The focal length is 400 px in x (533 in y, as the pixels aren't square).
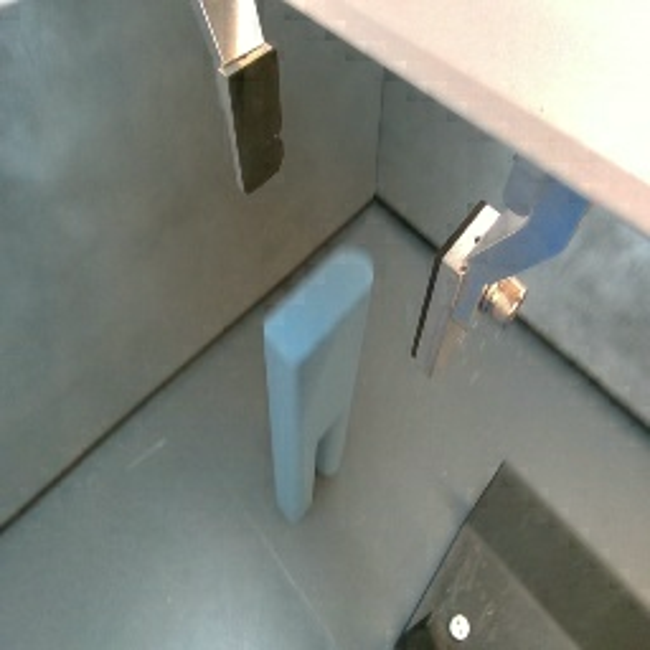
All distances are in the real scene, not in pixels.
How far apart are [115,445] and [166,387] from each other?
47 mm

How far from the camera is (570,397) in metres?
0.320

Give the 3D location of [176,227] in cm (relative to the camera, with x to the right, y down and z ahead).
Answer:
(-10.8, -5.6, 30.2)

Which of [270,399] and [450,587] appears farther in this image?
[450,587]

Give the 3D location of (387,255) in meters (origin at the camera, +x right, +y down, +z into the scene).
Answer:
(0.068, -0.051, 0.384)

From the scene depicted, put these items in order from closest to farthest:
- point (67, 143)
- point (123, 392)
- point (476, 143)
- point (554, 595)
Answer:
1. point (554, 595)
2. point (67, 143)
3. point (123, 392)
4. point (476, 143)

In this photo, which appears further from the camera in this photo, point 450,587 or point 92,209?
point 92,209

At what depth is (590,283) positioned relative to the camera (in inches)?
12.62

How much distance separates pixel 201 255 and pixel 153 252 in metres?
0.036

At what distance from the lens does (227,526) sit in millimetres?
263

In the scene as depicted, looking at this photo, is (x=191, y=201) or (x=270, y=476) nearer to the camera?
(x=270, y=476)

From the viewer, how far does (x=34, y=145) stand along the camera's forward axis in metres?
0.251

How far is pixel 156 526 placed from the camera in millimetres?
261

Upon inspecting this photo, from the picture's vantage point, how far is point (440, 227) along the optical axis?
378mm

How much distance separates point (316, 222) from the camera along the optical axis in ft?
1.219

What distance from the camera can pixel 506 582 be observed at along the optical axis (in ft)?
0.814

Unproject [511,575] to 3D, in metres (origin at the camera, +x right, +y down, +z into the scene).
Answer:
(0.124, 0.120, 0.250)

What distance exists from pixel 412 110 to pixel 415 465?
263 mm

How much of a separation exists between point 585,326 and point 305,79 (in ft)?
0.939

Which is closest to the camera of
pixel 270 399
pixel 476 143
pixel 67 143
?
pixel 270 399

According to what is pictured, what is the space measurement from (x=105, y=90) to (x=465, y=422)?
0.319 m

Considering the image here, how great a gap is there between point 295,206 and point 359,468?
181 millimetres

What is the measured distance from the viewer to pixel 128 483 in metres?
0.273
